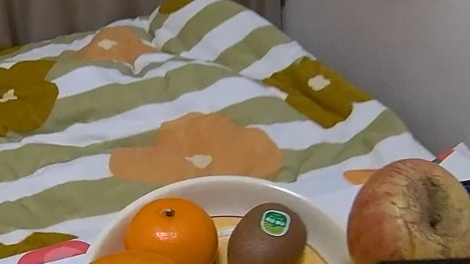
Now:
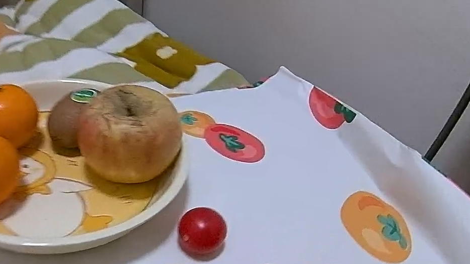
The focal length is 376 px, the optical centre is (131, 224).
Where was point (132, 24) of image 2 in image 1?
[278, 45]
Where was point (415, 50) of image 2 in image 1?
out of view
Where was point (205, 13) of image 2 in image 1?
[350, 31]
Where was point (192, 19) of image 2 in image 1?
[336, 36]
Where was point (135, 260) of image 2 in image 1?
out of view
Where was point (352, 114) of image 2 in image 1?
out of view
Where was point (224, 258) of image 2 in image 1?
out of view
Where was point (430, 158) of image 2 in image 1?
out of view
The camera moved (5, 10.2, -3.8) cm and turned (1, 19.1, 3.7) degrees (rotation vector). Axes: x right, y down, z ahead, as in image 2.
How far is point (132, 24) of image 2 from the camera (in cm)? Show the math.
Match in image 1: (278, 45)
Lens distortion: too large to triangulate
Depth by eye ≈ 91.9 cm
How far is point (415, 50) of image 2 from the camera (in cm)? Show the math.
Match in image 1: out of view, so can't triangulate
Depth by eye ≈ 55.1 cm
